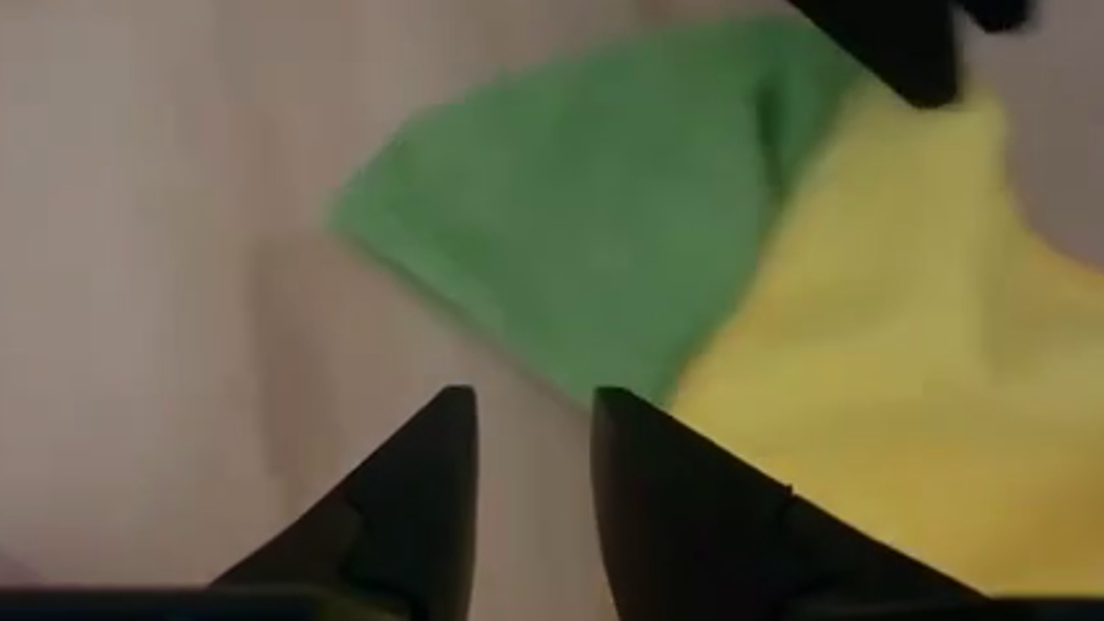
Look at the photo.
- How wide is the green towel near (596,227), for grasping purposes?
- 8.5 centimetres
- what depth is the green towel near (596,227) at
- 23.0 centimetres
